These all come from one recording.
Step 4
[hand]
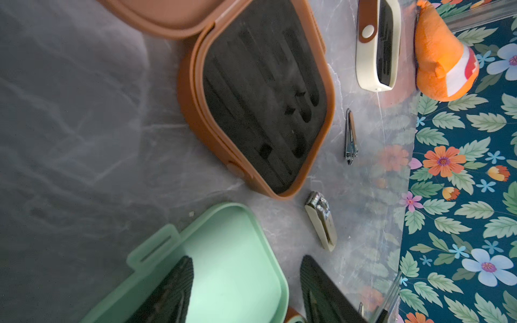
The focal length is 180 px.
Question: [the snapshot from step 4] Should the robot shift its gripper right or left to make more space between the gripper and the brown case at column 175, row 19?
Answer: right

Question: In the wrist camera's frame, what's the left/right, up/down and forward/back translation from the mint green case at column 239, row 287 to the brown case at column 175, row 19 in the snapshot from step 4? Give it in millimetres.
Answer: left 21 millimeters, up 134 millimeters, back 58 millimeters

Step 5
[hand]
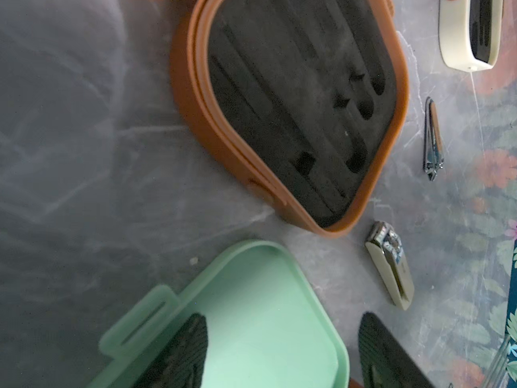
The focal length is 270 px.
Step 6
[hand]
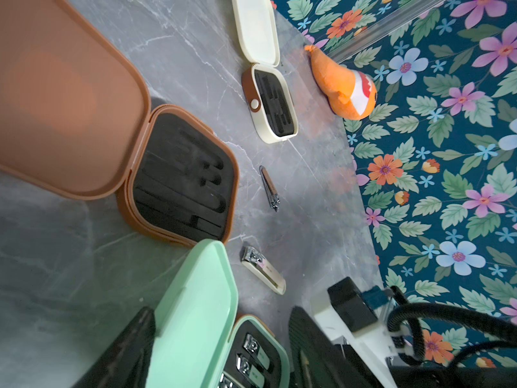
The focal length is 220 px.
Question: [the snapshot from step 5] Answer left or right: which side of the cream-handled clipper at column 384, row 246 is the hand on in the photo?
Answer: left

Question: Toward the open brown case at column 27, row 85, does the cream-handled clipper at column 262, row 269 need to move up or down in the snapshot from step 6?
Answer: up

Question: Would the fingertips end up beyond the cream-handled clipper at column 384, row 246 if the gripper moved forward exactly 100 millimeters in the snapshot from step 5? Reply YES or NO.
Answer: YES

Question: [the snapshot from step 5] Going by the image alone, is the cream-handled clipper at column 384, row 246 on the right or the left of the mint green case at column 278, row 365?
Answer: right

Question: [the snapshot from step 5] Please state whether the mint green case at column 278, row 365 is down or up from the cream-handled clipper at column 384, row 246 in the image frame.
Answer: down

